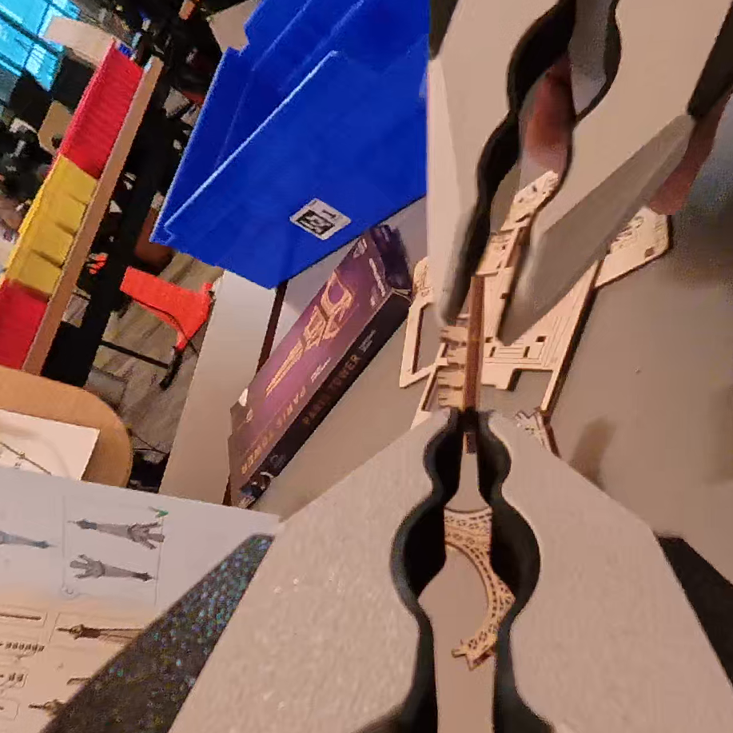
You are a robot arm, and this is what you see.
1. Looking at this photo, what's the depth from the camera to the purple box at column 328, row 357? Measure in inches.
16.7 in
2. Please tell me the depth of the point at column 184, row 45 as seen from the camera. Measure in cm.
399.9 cm
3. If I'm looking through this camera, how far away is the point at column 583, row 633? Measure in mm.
72 mm
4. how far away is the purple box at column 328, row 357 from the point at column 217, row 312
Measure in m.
0.346 m
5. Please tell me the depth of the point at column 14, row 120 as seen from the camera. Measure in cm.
484.2 cm
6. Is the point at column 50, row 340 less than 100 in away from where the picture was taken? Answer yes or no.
yes
